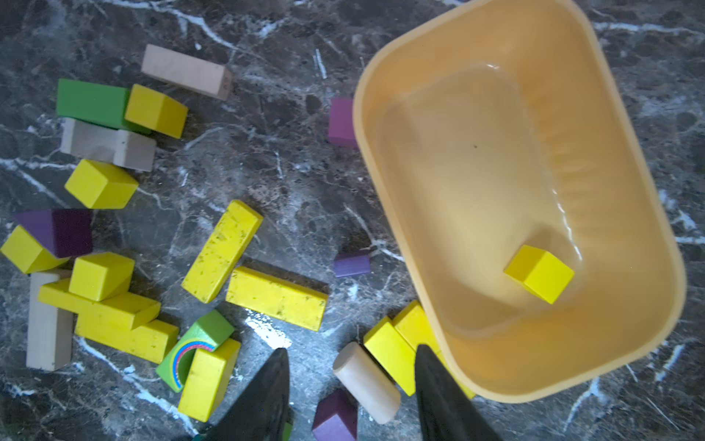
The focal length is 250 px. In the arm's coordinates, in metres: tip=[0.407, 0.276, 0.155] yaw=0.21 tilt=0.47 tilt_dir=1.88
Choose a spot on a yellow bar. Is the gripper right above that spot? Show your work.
Yellow bar: pixel (241, 221)
Spot straight below the gripper: (359, 275)
Error right in the picture ≈ -0.107 m
Error up in the picture ≈ 0.047 m
Picture right, in the arm's axes = (cos(yaw), sin(yaw)) = (cos(0.21), sin(0.21)) = (0.978, 0.208)
Picture up, in the arm's axes = (-sin(yaw), cos(yaw)) = (-0.208, 0.978)
Move = error right * picture right + error up * picture up = -0.107 * (0.978, 0.208) + 0.047 * (-0.208, 0.978) = (-0.114, 0.024) m
Target = tip + move = (0.407, 0.276) + (-0.114, 0.024) = (0.293, 0.300) m
Length of the move = sqrt((-0.114)^2 + 0.024^2) = 0.116 m
Lined up (within 0.02 m)? 0.116 >= 0.02, so no
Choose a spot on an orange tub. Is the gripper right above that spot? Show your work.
Orange tub: pixel (495, 136)
Spot straight below the gripper: (359, 275)
Error right in the picture ≈ 0.121 m
Error up in the picture ≈ 0.119 m
Picture right, in the arm's axes = (cos(yaw), sin(yaw)) = (cos(0.21), sin(0.21)) = (0.978, 0.208)
Picture up, in the arm's axes = (-sin(yaw), cos(yaw)) = (-0.208, 0.978)
Move = error right * picture right + error up * picture up = 0.121 * (0.978, 0.208) + 0.119 * (-0.208, 0.978) = (0.094, 0.142) m
Target = tip + move = (0.407, 0.276) + (0.094, 0.142) = (0.501, 0.418) m
Length of the move = sqrt(0.094^2 + 0.142^2) = 0.170 m
Lined up (within 0.02 m)? 0.170 >= 0.02, so no
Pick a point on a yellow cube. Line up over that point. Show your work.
Yellow cube: pixel (534, 268)
Spot straight below the gripper: (359, 275)
Error right in the picture ≈ 0.139 m
Error up in the picture ≈ 0.015 m
Picture right, in the arm's axes = (cos(yaw), sin(yaw)) = (cos(0.21), sin(0.21)) = (0.978, 0.208)
Picture up, in the arm's axes = (-sin(yaw), cos(yaw)) = (-0.208, 0.978)
Move = error right * picture right + error up * picture up = 0.139 * (0.978, 0.208) + 0.015 * (-0.208, 0.978) = (0.133, 0.044) m
Target = tip + move = (0.407, 0.276) + (0.133, 0.044) = (0.540, 0.320) m
Length of the move = sqrt(0.133^2 + 0.044^2) = 0.140 m
Lined up before the move (within 0.02 m)? 0.140 >= 0.02, so no
